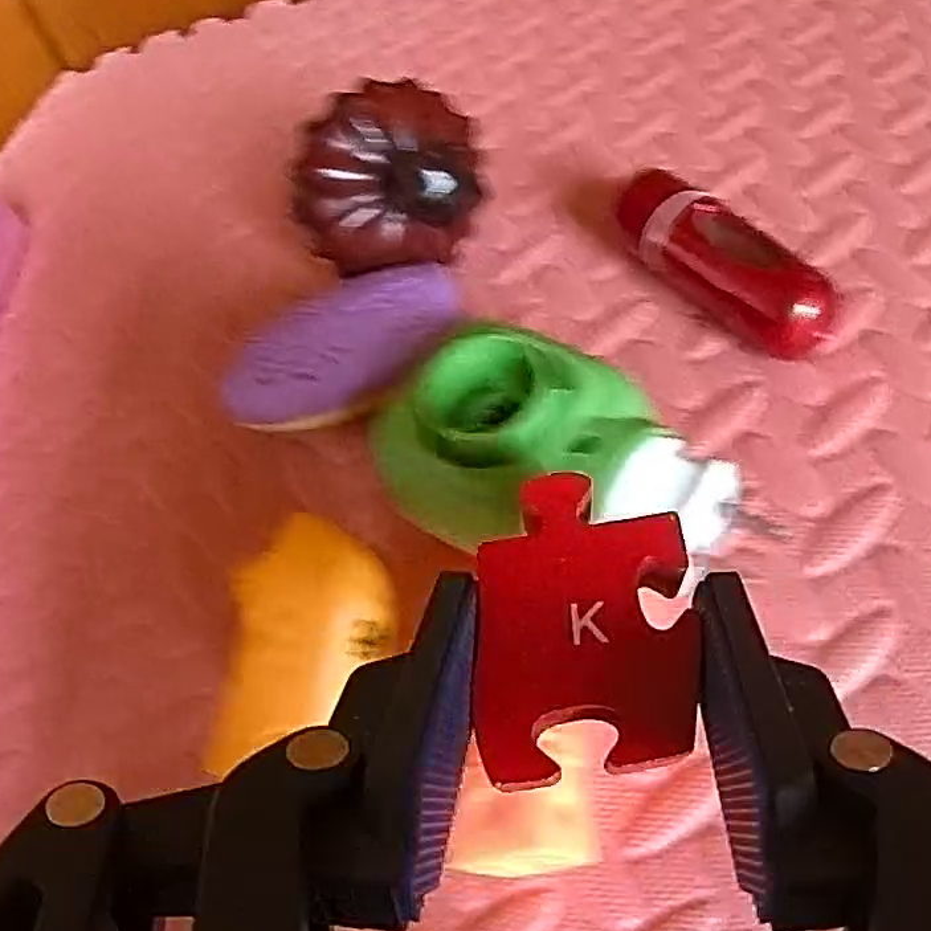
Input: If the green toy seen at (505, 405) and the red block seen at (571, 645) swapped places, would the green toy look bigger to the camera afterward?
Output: yes
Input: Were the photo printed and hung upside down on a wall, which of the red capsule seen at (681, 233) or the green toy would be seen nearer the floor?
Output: the red capsule
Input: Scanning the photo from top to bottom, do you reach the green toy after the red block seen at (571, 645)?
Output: no
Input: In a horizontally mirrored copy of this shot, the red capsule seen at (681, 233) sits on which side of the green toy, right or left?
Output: left
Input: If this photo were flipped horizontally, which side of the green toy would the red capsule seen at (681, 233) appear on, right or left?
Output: left
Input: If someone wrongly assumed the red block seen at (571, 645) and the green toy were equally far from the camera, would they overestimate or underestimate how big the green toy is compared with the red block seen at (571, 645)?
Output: underestimate
